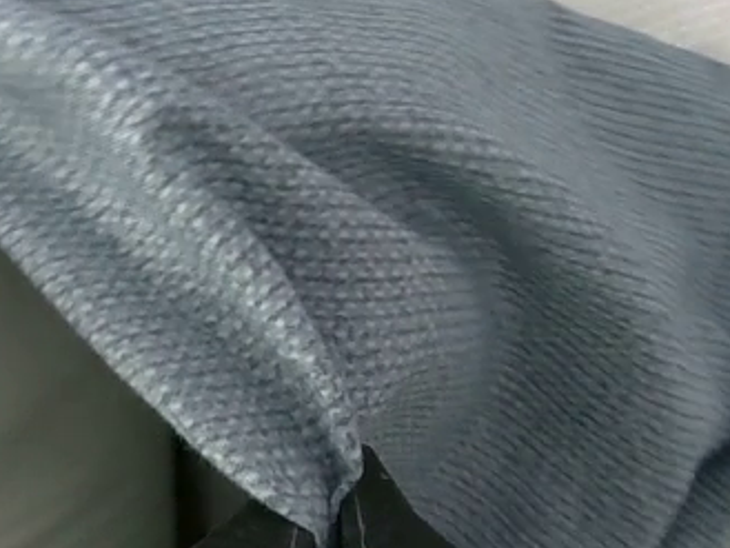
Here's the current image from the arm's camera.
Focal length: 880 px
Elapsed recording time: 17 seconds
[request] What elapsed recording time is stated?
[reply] 17 seconds
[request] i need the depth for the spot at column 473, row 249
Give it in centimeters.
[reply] The spot at column 473, row 249 sits about 15.8 cm away.
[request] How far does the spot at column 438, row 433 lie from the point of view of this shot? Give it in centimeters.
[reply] About 15.9 cm.
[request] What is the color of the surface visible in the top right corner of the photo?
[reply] Pale beige or off-white
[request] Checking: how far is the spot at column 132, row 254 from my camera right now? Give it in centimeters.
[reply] 11.9 cm, roughly.
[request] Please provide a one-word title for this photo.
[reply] Fabric
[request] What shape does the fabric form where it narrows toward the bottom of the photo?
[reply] A tapering point
